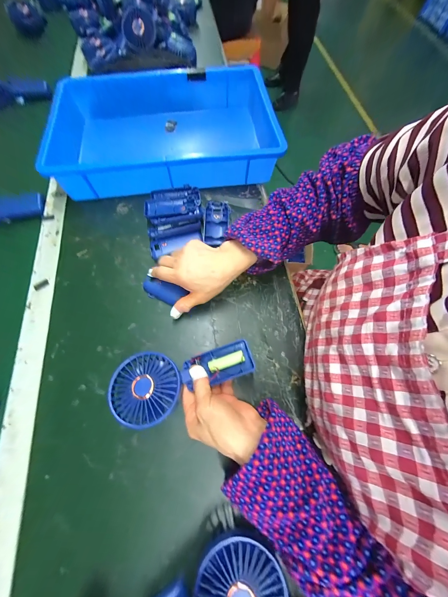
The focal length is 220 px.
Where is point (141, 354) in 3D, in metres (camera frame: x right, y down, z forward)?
(-0.110, 0.074, 0.294)

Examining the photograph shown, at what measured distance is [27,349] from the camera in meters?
0.331

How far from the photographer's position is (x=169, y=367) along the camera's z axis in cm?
28.5

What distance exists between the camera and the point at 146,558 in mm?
255

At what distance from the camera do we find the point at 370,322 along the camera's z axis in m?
0.190

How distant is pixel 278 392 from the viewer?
317 mm

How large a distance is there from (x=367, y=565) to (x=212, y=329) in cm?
27.6

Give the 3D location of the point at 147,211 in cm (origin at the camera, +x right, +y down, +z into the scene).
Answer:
(-13.8, -15.8, 40.4)

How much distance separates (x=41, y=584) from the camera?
0.759 feet

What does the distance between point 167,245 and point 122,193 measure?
15.4 cm

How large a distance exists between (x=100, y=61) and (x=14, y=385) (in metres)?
0.747

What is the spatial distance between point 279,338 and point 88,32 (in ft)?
3.257

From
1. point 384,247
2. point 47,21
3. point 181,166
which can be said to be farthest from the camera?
point 47,21

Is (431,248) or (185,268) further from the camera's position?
(185,268)

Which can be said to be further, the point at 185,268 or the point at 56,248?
the point at 56,248

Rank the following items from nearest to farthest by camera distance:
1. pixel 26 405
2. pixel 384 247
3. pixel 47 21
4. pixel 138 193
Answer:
pixel 384 247
pixel 26 405
pixel 138 193
pixel 47 21

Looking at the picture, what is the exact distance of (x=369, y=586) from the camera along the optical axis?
0.585ft

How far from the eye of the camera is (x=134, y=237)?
0.414m

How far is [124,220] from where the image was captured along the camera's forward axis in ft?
1.400

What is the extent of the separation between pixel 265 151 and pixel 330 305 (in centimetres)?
31.2

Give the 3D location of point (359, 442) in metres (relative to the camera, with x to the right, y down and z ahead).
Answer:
(0.109, 0.116, 0.179)

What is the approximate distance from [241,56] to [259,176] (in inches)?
55.42

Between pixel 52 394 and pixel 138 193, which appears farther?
pixel 138 193
